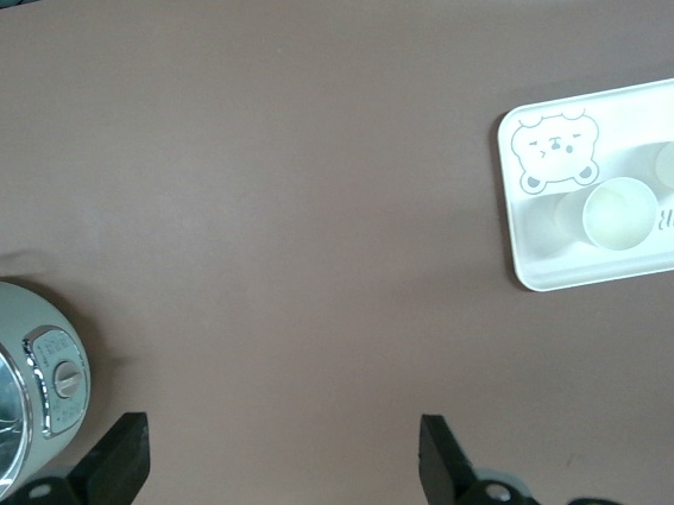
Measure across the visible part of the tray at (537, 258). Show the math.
Actual span ≈ 22.3 cm
Opposite edges: (588, 94), (619, 278)
Span in the image = √((619 − 588)² + (278 − 94)²) = 187 px
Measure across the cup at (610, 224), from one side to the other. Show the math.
Actual span ≈ 7.2 cm
Opposite edges: (598, 185), (619, 250)
Span in the image = √((619 − 598)² + (250 − 185)²) = 68 px
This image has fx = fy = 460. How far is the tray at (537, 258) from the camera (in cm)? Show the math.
Distance = focal length × actual span ÷ span in the image = 460 × 22.3 ÷ 187 = 54.9 cm
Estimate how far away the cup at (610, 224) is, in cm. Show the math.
Distance = focal length × actual span ÷ span in the image = 460 × 7.2 ÷ 68 = 48.7 cm
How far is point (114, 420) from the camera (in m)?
0.603
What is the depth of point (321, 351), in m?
0.583
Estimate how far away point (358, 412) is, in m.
0.590
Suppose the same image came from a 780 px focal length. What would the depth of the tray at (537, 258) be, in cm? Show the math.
Distance = focal length × actual span ÷ span in the image = 780 × 22.3 ÷ 187 = 93.0 cm
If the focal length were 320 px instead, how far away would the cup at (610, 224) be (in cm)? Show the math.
Distance = focal length × actual span ÷ span in the image = 320 × 7.2 ÷ 68 = 33.9 cm
